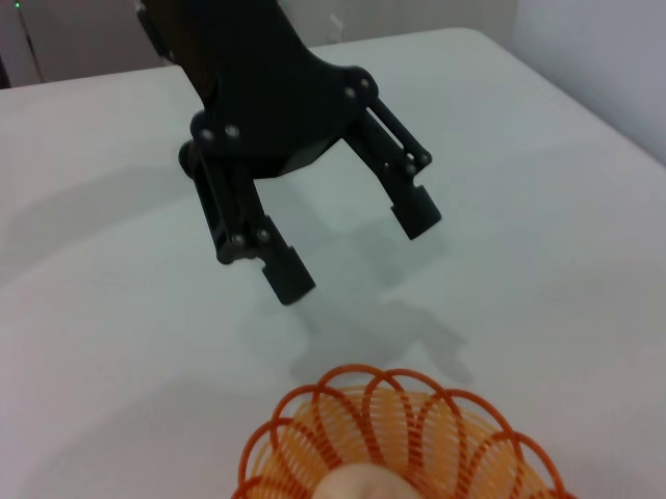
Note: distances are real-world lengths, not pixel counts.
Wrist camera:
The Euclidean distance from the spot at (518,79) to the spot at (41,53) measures 128 centimetres.
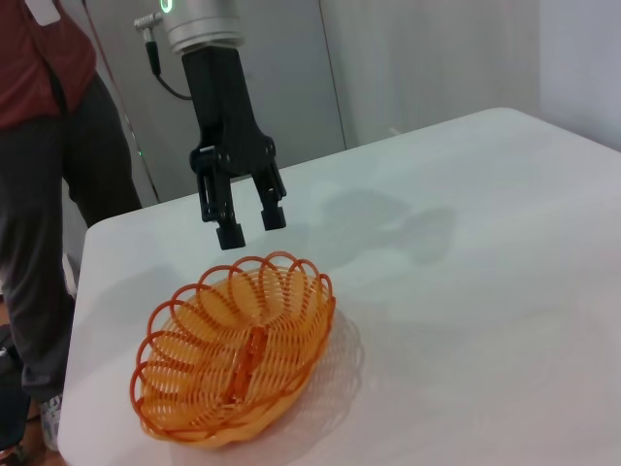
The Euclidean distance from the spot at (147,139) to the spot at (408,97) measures 78 centimetres.
